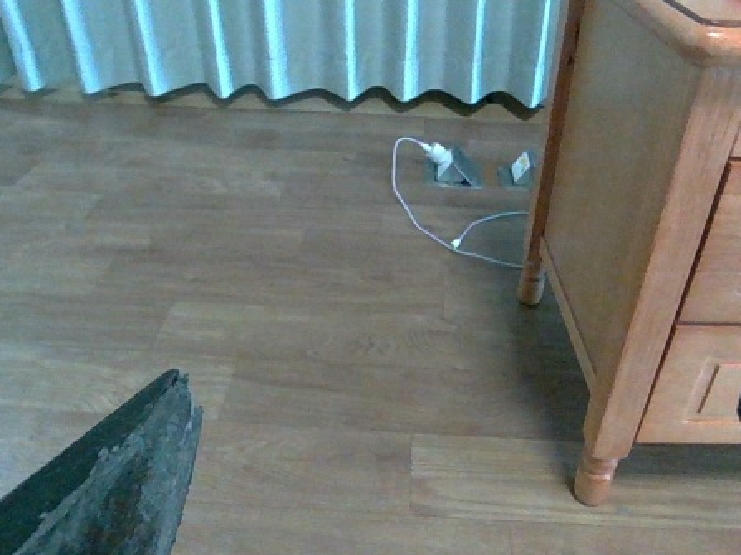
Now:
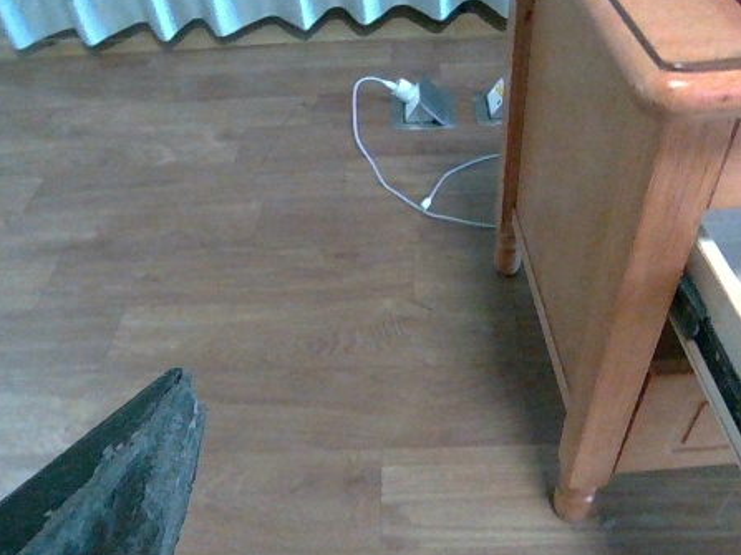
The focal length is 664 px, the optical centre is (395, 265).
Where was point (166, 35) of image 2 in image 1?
[223, 93]
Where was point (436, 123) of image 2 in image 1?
[466, 183]
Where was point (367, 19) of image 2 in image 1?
[405, 97]
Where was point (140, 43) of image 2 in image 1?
[197, 100]
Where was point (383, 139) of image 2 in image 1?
[416, 192]
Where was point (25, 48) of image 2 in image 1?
[93, 94]
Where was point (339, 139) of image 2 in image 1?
[376, 188]
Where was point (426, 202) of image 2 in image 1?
[456, 242]
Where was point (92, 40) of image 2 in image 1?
[155, 92]
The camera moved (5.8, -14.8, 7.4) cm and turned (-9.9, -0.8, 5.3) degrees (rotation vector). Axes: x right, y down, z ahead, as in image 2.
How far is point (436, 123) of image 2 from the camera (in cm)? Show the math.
In image 1: (466, 183)
Lens distortion: small
Corrected for the turn = (466, 183) rotated by (9.9, 0.8, -5.3) degrees = (465, 56)
Parallax in y = 56 - 123 = -67 px
Pixels from centre = 56 - 265 = -209 px
Depth = (focal length · move down - pixels from centre · move ahead) / parallax = (664 · (-14.8) - (-209) · 7.4) / (-67) = (-9827.2 - (-1546.6)) / (-67) = -8280.6 / (-67) = 123.6 cm
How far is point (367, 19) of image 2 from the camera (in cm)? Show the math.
In image 1: (405, 97)
Lens distortion: small
Corrected for the turn = (405, 97) rotated by (9.9, 0.8, -5.3) degrees = (393, -33)
Parallax in y = -33 - 19 = -52 px
Pixels from centre = -33 - 265 = -298 px
Depth = (focal length · move down - pixels from centre · move ahead) / parallax = (664 · (-14.8) - (-298) · 7.4) / (-52) = (-9827.2 - (-2205.2)) / (-52) = -7622 / (-52) = 146.6 cm
